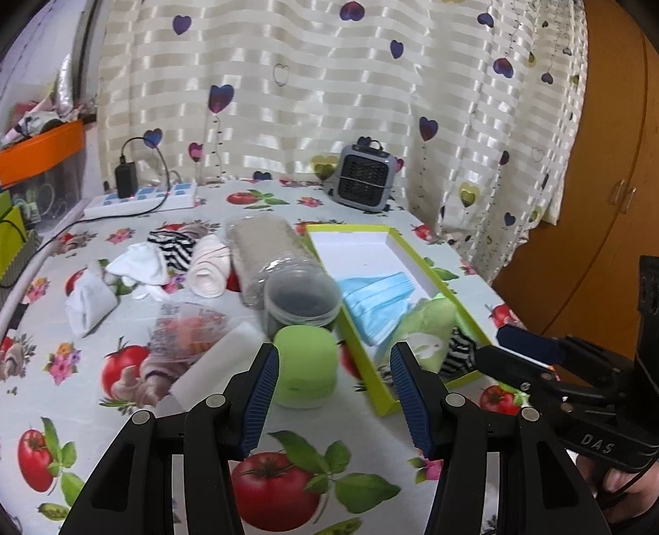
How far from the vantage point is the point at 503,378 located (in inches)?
4.68

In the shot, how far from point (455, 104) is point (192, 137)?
2.019ft

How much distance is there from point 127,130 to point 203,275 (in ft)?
1.513

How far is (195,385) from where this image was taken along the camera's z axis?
0.180 metres

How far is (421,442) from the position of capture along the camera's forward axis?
0.220ft

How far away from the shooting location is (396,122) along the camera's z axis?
602 millimetres

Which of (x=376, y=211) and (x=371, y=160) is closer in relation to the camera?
(x=371, y=160)

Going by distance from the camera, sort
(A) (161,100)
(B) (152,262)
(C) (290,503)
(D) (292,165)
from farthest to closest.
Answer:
1. (D) (292,165)
2. (A) (161,100)
3. (B) (152,262)
4. (C) (290,503)

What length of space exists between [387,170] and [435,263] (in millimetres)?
211

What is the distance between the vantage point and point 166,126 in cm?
44.0

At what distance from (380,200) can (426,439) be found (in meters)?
0.519

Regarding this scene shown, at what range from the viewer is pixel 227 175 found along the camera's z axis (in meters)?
0.579

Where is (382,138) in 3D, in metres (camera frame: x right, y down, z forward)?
(0.135, -0.335, 0.619)

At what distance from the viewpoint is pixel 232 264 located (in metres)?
0.302

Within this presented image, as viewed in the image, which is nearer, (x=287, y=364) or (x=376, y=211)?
(x=287, y=364)

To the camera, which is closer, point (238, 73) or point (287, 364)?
point (287, 364)

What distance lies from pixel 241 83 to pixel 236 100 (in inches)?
1.49

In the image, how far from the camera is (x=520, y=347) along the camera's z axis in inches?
6.04

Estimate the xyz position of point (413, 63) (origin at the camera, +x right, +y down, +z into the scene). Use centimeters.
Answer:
(20.5, -51.4, 49.6)

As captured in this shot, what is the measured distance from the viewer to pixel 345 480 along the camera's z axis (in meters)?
0.155

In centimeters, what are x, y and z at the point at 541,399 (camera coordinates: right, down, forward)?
(11.0, 6.6, 9.1)

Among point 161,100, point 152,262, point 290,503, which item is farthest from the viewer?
point 161,100

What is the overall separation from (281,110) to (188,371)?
1.758 feet
